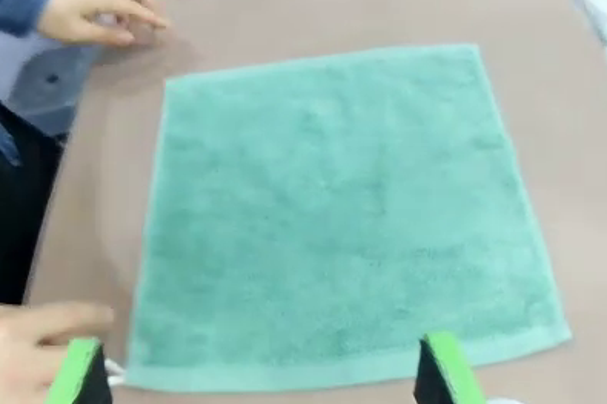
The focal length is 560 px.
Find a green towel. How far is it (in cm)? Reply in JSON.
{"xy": [341, 215], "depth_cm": 46.6}
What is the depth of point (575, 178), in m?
0.445
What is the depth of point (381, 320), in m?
0.408
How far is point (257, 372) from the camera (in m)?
0.402
